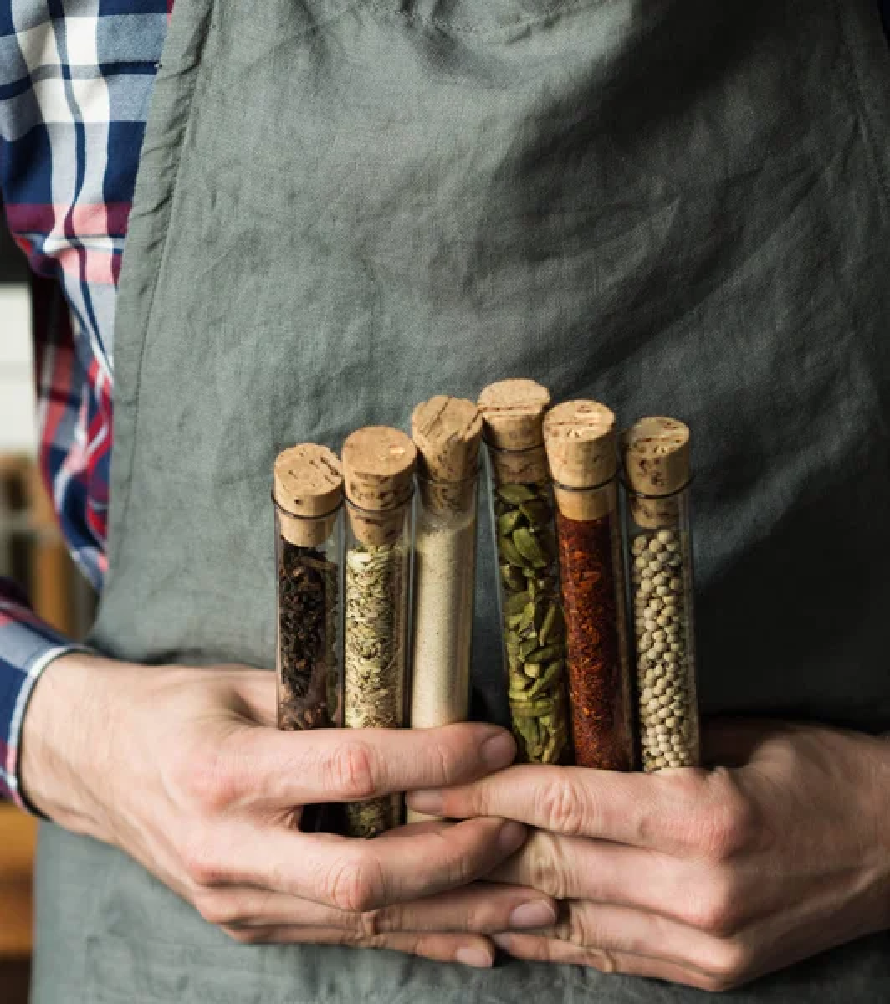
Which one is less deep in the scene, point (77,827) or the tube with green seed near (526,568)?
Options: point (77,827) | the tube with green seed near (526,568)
the tube with green seed near (526,568)
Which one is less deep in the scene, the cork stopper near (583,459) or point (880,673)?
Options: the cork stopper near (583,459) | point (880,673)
the cork stopper near (583,459)
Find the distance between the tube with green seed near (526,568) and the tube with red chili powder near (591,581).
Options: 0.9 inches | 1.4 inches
0.9 inches
